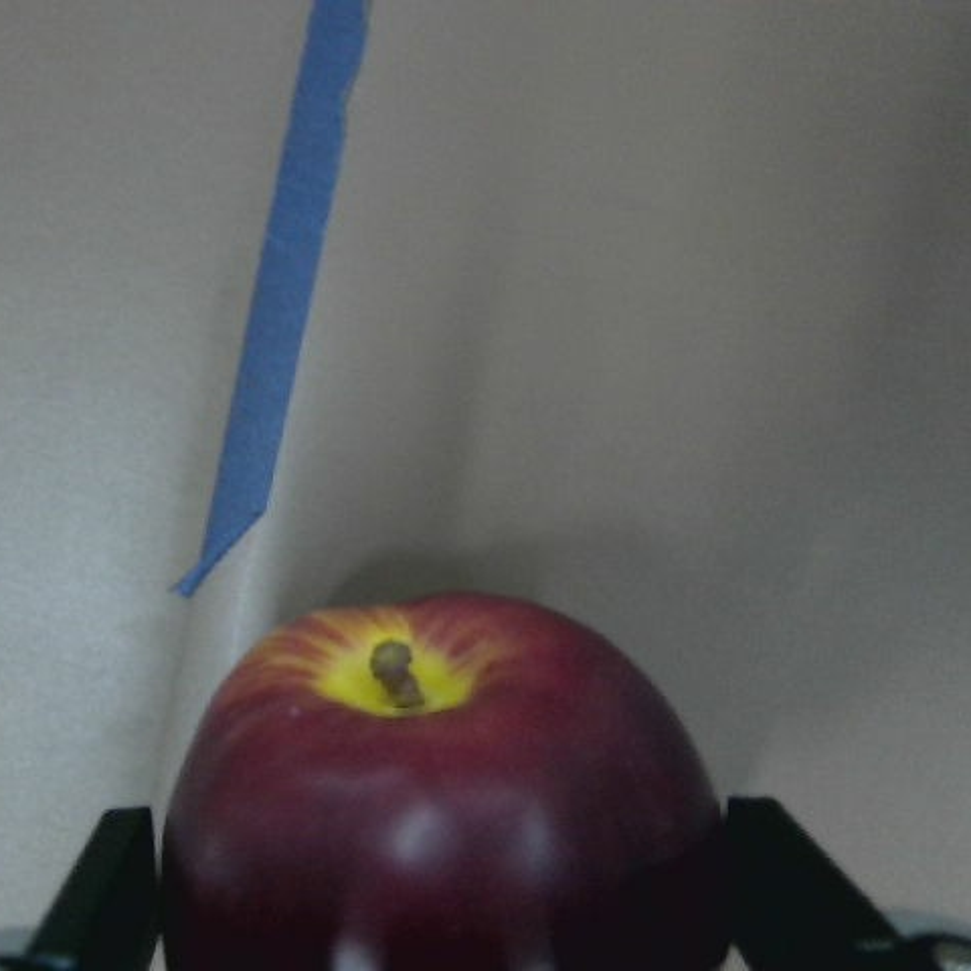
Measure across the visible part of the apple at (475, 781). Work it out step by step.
Physical span ≈ 7.8 cm
Opposite edges: (177, 781), (709, 781)
Apparent span = 709 - 177 = 532 px
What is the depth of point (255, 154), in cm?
15.8
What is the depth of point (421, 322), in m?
0.16
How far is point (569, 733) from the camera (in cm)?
12.5
